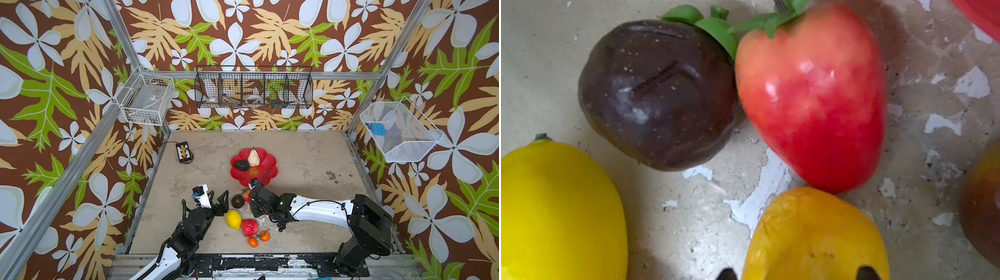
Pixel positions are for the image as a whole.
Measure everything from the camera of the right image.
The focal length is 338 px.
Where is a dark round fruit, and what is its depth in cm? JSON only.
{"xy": [657, 95], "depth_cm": 11.6}
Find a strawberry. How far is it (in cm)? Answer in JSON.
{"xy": [813, 95], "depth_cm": 11.8}
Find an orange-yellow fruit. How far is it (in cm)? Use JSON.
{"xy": [807, 240], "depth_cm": 11.1}
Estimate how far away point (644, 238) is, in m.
0.17
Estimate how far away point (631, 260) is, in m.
0.17
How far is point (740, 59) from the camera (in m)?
0.13
